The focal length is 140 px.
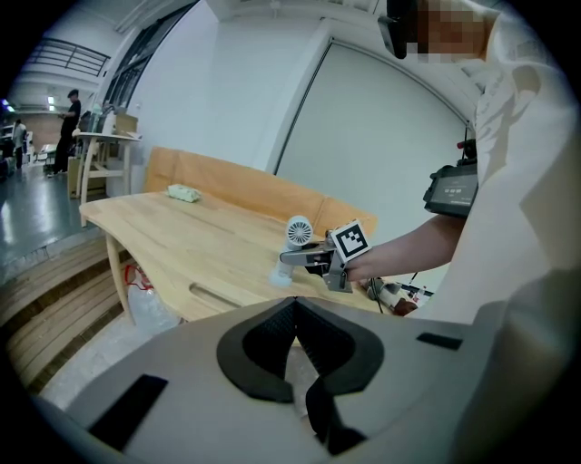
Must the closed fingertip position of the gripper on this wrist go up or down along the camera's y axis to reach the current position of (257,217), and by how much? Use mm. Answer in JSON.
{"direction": "up", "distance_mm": 135}

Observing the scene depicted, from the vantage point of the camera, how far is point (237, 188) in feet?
2.89

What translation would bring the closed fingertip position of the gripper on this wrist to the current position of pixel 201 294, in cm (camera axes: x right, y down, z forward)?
(-18.5, 7.1, 11.4)

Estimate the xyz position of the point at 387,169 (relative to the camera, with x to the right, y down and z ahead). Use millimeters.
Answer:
(792, -509, 959)

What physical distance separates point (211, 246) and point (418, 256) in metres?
0.52

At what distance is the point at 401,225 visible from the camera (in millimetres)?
1058

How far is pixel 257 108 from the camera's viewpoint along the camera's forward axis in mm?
760

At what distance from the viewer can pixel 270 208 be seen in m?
0.90

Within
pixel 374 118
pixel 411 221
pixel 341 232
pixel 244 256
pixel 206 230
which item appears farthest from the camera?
pixel 411 221

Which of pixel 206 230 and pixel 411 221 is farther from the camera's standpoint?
pixel 411 221

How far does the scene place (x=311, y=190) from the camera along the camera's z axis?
859 millimetres

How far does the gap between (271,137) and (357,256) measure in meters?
0.92

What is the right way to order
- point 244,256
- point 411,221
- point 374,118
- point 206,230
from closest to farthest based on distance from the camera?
point 244,256 < point 206,230 < point 374,118 < point 411,221

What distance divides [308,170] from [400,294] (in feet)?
3.30

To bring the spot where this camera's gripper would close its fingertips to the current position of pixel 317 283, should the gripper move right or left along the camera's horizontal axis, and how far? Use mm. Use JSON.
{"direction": "right", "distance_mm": 68}

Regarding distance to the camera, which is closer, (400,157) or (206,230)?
(206,230)

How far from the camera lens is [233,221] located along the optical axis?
0.61 meters

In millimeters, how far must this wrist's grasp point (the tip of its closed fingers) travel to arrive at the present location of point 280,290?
229

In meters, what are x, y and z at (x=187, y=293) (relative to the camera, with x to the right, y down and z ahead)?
(-0.198, 0.119, 0.209)

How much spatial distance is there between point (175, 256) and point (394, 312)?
2.161 feet

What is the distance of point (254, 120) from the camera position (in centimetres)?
78.7

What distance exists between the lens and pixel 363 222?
0.89 metres

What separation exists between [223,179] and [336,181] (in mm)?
853

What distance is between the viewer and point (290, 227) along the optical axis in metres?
0.30

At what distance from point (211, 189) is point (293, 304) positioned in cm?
105.3

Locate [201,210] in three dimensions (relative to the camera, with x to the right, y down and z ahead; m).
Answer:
(-0.437, -0.097, 0.590)

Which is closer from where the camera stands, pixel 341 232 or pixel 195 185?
pixel 341 232
